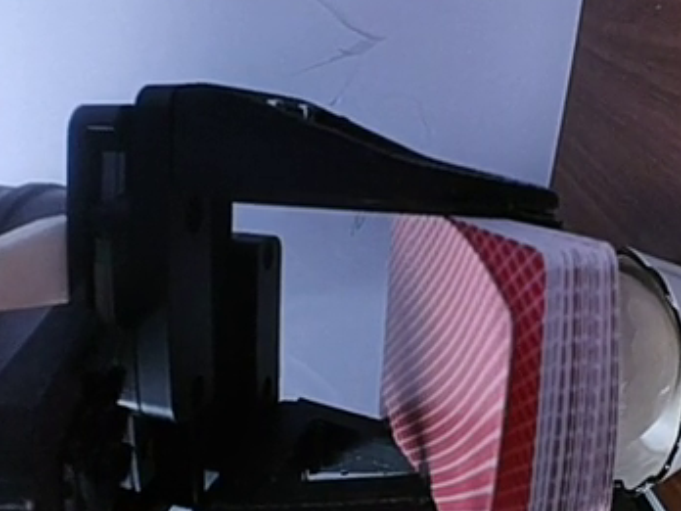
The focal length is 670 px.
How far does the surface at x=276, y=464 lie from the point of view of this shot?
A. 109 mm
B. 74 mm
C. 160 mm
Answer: C. 160 mm
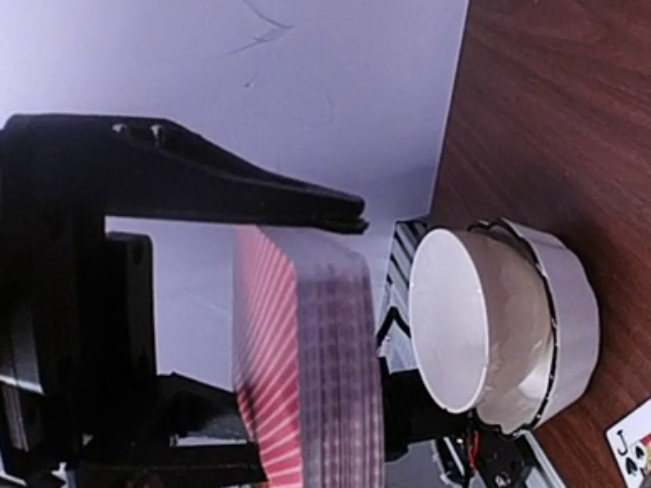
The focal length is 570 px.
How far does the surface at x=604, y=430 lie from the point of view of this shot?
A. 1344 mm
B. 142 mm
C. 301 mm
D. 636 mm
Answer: C. 301 mm
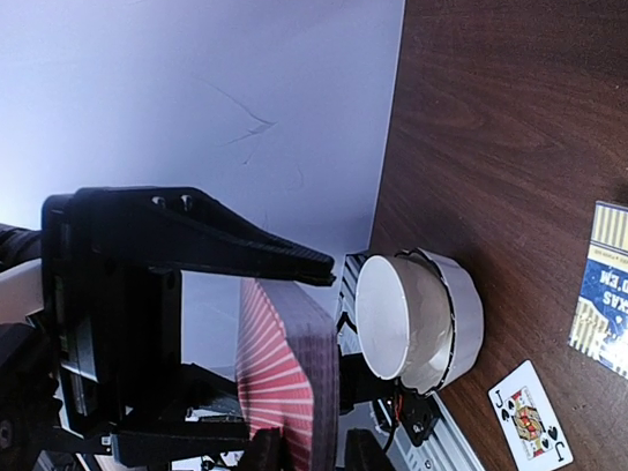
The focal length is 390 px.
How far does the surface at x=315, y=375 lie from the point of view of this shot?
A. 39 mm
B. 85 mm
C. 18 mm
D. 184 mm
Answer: B. 85 mm
